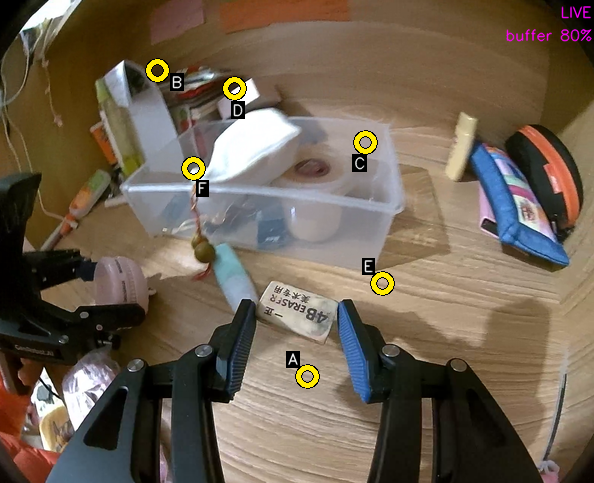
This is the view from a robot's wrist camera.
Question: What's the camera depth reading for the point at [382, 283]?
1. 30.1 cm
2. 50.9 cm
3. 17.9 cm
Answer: 3. 17.9 cm

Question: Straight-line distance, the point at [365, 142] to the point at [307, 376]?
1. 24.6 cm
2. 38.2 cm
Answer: 1. 24.6 cm

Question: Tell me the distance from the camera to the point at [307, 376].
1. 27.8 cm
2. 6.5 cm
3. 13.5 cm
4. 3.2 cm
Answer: 3. 13.5 cm

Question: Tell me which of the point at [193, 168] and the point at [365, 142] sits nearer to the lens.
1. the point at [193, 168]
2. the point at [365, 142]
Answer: 2. the point at [365, 142]

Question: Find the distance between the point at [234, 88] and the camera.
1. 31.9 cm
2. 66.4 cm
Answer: 1. 31.9 cm

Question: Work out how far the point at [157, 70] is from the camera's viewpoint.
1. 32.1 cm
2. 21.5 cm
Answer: 1. 32.1 cm

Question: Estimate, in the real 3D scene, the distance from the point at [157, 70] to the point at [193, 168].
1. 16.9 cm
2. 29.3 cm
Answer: 2. 29.3 cm

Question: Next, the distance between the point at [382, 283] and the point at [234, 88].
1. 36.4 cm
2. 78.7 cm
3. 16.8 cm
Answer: 1. 36.4 cm

